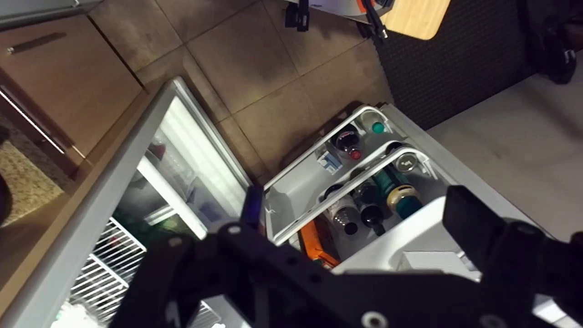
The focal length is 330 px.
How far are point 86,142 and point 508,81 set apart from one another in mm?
1818

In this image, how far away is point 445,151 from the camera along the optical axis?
1066mm

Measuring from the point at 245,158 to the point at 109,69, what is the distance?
69.3 centimetres

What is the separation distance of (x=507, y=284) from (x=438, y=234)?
0.877m

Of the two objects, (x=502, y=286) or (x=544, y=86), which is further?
(x=544, y=86)

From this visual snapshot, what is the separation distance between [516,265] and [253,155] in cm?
154.9

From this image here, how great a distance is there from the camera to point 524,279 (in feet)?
0.279

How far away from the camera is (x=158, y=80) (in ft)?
4.538

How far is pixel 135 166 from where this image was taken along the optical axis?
0.792 m

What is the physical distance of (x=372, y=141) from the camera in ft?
4.097

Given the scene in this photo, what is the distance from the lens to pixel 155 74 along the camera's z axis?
1.370m

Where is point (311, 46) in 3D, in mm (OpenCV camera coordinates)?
(74, -504, 1420)

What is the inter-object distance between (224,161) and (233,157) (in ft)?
0.239

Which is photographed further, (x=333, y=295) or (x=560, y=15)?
(x=560, y=15)

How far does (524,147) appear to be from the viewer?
1.338 meters

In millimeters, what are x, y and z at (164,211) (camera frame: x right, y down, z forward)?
(-507, 182, 1306)

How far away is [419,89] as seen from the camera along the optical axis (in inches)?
63.07

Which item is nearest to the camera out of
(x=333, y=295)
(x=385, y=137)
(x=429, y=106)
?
(x=333, y=295)

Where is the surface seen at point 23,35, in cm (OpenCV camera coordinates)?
(-62.9, -30.0, 77.7)

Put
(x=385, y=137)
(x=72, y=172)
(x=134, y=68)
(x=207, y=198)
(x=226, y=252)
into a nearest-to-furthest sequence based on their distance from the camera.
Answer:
(x=226, y=252) → (x=72, y=172) → (x=385, y=137) → (x=134, y=68) → (x=207, y=198)

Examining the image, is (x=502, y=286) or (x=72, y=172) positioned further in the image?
(x=72, y=172)

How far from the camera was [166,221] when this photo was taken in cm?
135.2

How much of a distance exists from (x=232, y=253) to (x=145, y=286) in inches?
1.05
